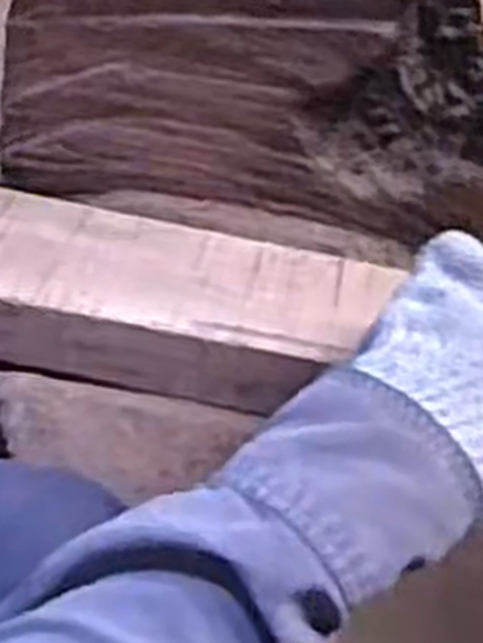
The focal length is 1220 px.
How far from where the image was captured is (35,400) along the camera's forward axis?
58.1cm

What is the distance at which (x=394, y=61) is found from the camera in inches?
25.26

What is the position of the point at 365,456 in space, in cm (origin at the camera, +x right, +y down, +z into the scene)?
(4.1, 4.5, 41.4)

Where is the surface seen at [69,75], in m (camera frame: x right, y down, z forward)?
(-0.093, -0.133, 0.650)

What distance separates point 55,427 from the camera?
570mm

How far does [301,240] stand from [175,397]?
0.464ft

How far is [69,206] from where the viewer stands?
2.156ft

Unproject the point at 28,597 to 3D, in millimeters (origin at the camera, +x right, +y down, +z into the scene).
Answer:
(-71, 92, 411)

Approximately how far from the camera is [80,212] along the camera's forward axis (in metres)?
0.66

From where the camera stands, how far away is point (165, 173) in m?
0.69

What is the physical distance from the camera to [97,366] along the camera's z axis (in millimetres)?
590

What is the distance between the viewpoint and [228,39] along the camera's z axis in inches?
24.91

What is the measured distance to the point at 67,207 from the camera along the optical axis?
0.66 metres
